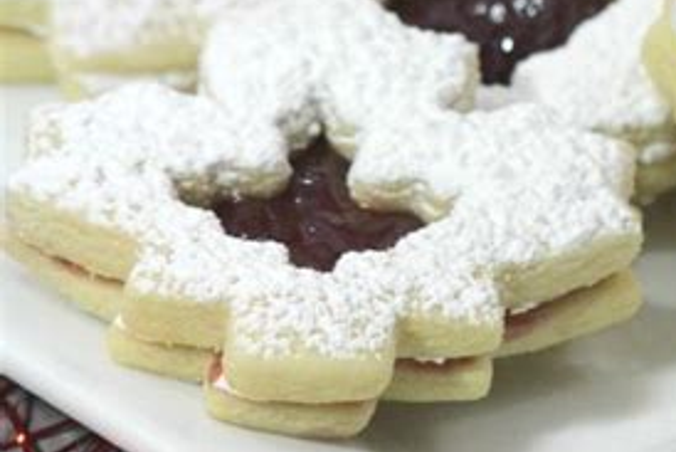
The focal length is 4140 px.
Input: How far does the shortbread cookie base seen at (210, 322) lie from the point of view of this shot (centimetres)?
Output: Around 44.5 centimetres.
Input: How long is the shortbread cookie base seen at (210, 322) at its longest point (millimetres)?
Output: 65 millimetres, roughly.
